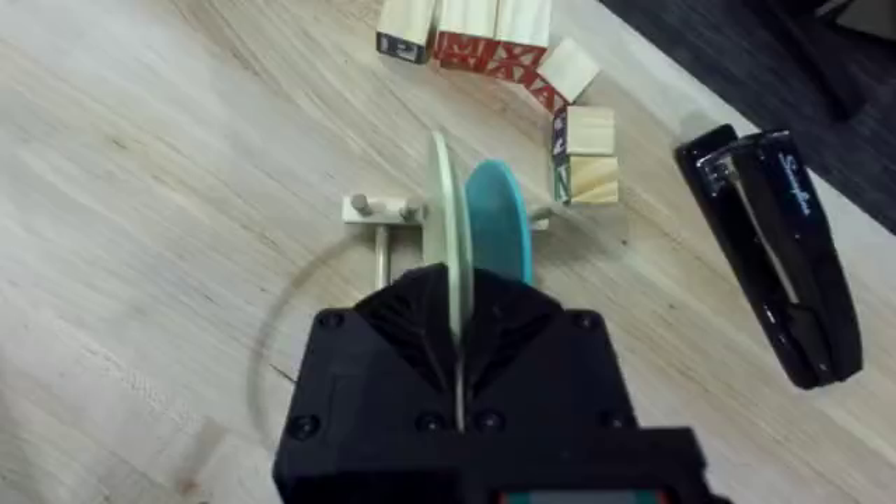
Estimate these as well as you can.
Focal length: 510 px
<question>Is the darker teal plate nearer to the camera than the black stapler, or the other way round?</question>
<answer>the darker teal plate</answer>
